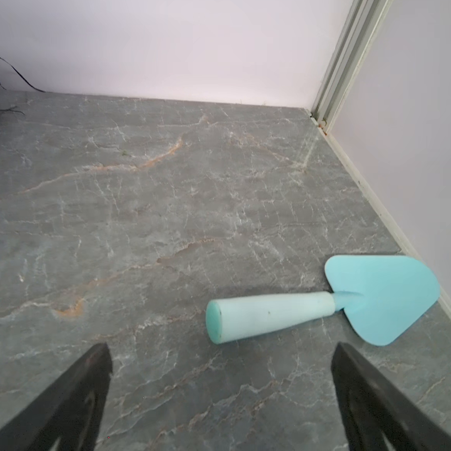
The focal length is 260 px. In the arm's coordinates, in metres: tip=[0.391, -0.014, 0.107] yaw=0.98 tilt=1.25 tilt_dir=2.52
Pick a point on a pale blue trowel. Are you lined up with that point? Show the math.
Pale blue trowel: at (308, 312)
Where the gripper would land, going straight down: (204, 413)
Offset right in the picture ≈ 0.074 m
Offset up in the picture ≈ 0.057 m
Picture right, in the arm's axes = (cos(yaw), sin(yaw)) = (cos(0.98), sin(0.98)) = (0.557, 0.830)
Picture up, in the arm's axes = (-sin(yaw), cos(yaw)) = (-0.830, 0.557)
Move = offset right × picture right + offset up × picture up = 0.074 × (0.557, 0.830) + 0.057 × (-0.830, 0.557) = (-0.006, 0.093) m
Target = tip + move = (0.391, -0.014) + (-0.006, 0.093) = (0.385, 0.079) m
Distance to move = √((-0.006)² + 0.093²) = 0.093 m
Lined up (within 0.02 m)? 0.093 ≥ 0.02, so no
